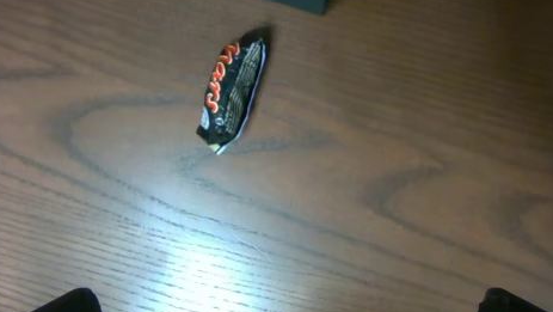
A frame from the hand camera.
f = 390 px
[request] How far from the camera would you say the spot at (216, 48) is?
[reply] 10.9 inches.
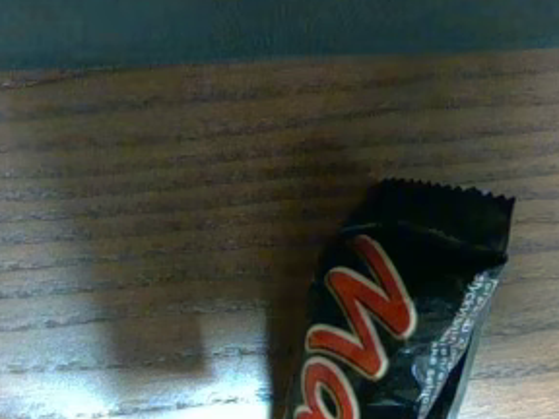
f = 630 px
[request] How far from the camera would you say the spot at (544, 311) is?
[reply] 4.4 inches.
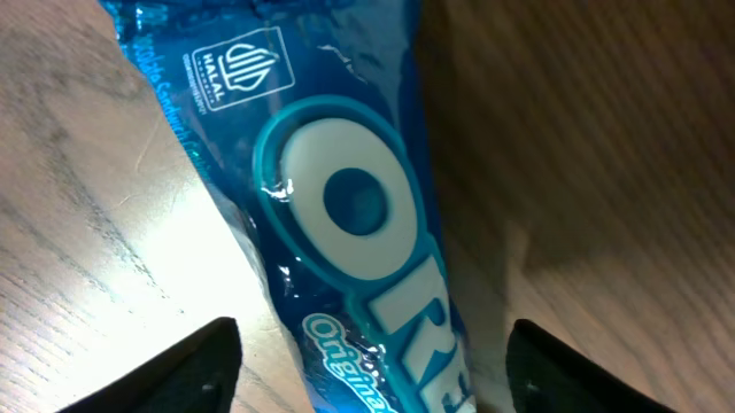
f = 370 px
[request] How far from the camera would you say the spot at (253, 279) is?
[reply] 4.6 inches.
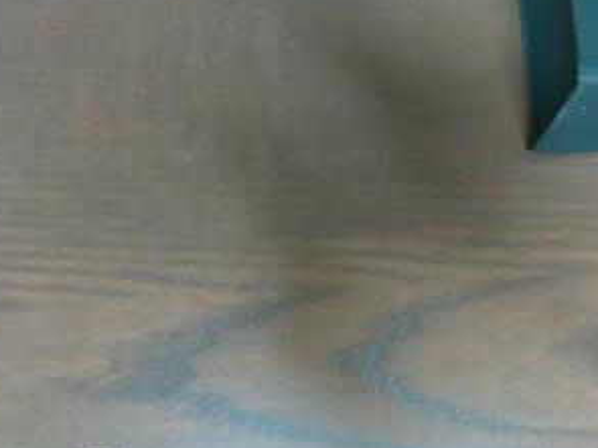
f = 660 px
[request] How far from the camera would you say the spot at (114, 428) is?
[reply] 11.9 inches.
